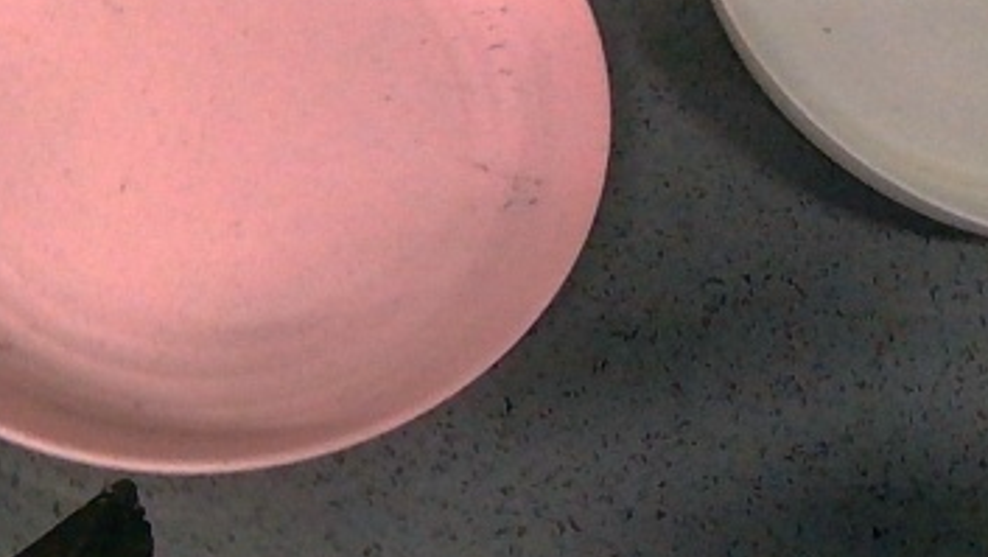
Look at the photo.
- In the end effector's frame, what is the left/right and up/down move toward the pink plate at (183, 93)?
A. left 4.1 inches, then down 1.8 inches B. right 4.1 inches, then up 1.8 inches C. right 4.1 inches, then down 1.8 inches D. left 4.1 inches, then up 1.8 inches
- A.
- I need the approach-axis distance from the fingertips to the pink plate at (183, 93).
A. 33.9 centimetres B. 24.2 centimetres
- B.
